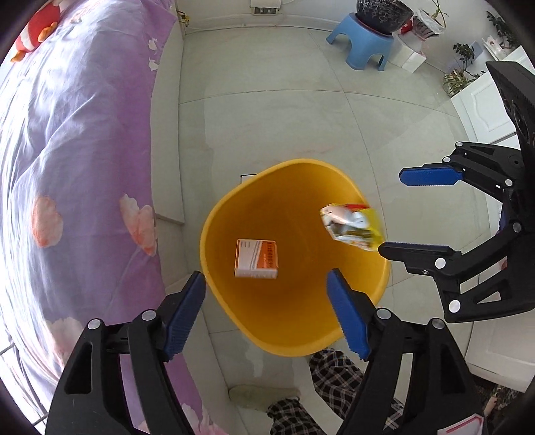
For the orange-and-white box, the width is 4.9 cm.
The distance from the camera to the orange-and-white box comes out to 23.6 cm.
